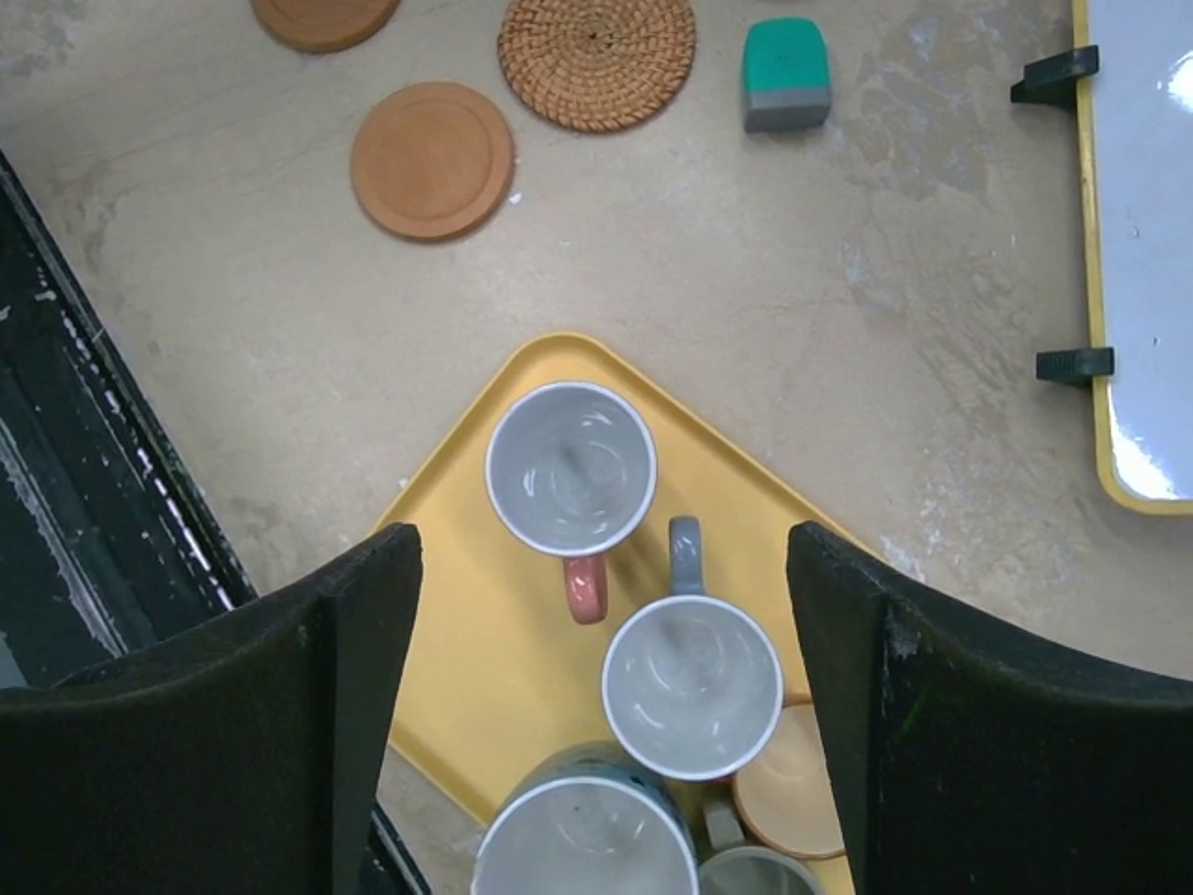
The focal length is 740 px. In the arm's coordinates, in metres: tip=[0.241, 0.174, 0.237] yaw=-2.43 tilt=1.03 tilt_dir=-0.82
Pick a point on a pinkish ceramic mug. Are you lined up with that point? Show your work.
Pinkish ceramic mug: pixel (569, 461)
Where the gripper would land if lowered vertically: (636, 546)
Gap right in the image ≈ -0.029 m
Gap up in the image ≈ 0.038 m
Image right, in the arm's axes = (cos(yaw), sin(yaw)) = (cos(-2.43), sin(-2.43)) = (-0.757, -0.653)
Image up, in the arm's axes = (-sin(yaw), cos(yaw)) = (0.653, -0.757)
Move = gap right × image right + gap up × image up = -0.029 × (-0.757, -0.653) + 0.038 × (0.653, -0.757) = (0.047, -0.010) m
Goal = tip + move = (0.241, 0.174) + (0.047, -0.010) = (0.288, 0.164) m
Distance to move = √(0.047² + (-0.010)²) = 0.048 m
Lined up (within 0.02 m)? 0.048 ≥ 0.02, so no
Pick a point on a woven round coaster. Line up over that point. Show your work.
Woven round coaster: pixel (589, 64)
Where the gripper would land if lowered vertically: (636, 546)
Gap right in the image ≈ -0.022 m
Gap up in the image ≈ 0.261 m
Image right, in the arm's axes = (cos(yaw), sin(yaw)) = (cos(-2.43), sin(-2.43)) = (-0.757, -0.653)
Image up, in the arm's axes = (-sin(yaw), cos(yaw)) = (0.653, -0.757)
Move = gap right × image right + gap up × image up = -0.022 × (-0.757, -0.653) + 0.261 × (0.653, -0.757) = (0.187, -0.183) m
Goal = tip + move = (0.241, 0.174) + (0.187, -0.183) = (0.428, -0.009) m
Distance to move = √(0.187² + (-0.183)²) = 0.262 m
Already lined up (within 0.02 m)? 0.262 ≥ 0.02, so no
